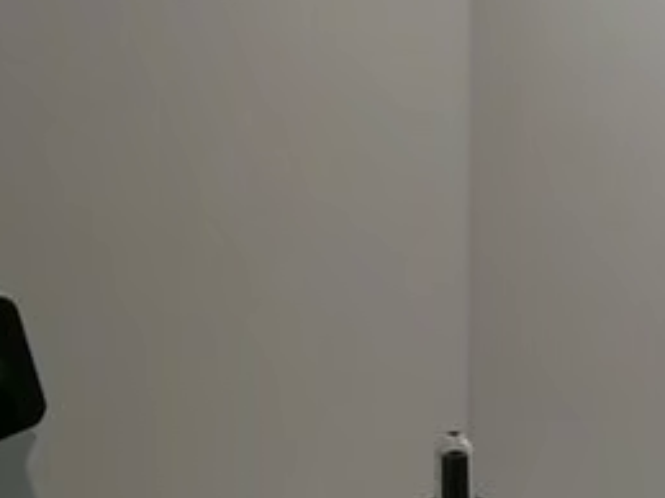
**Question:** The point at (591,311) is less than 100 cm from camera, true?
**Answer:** Yes

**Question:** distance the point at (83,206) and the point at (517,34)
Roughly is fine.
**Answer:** About 37 cm

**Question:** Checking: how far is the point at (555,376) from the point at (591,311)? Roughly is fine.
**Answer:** About 7 cm

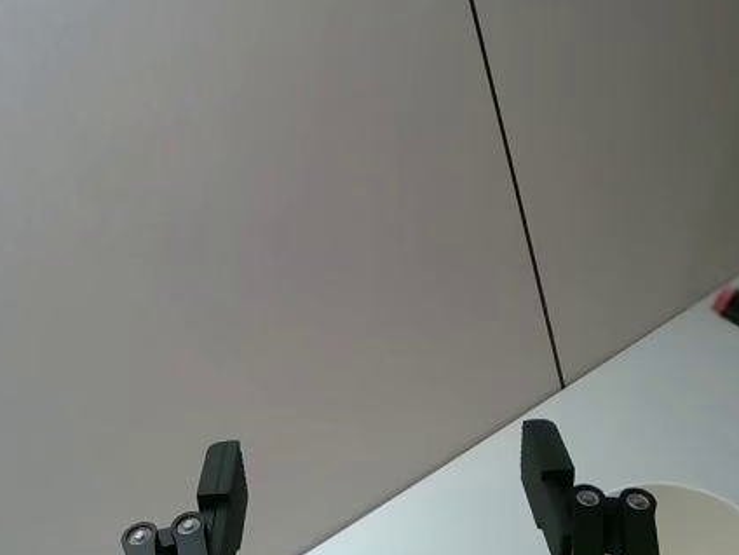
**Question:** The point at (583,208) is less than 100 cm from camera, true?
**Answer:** Yes

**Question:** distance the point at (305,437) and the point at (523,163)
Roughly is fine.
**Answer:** About 28 cm

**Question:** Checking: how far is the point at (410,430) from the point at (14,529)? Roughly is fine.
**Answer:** About 29 cm

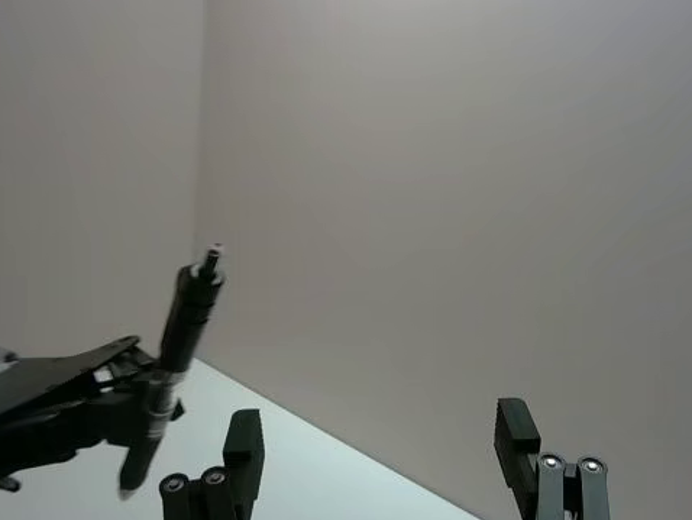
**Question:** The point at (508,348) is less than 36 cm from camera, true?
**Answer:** No

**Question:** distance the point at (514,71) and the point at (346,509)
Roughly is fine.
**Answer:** About 49 cm

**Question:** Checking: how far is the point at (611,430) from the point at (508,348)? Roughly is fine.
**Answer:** About 12 cm

